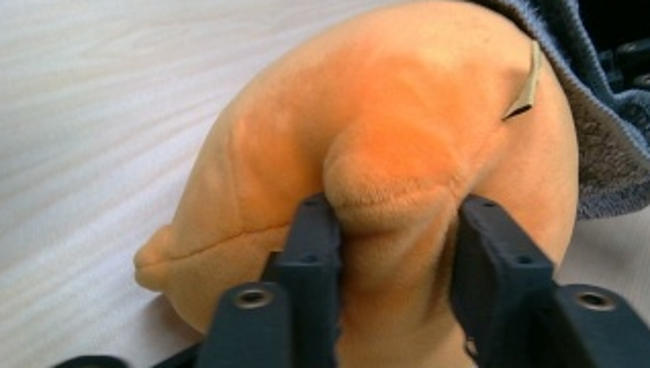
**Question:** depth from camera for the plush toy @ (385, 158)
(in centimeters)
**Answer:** About 8.8 centimeters

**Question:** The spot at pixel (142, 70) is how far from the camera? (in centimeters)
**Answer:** About 23.7 centimeters

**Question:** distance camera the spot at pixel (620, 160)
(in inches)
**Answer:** About 6.0 inches

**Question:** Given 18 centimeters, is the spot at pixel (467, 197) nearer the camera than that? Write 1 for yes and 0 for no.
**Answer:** 1

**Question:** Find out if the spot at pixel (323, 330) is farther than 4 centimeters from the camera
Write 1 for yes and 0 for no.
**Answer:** 1

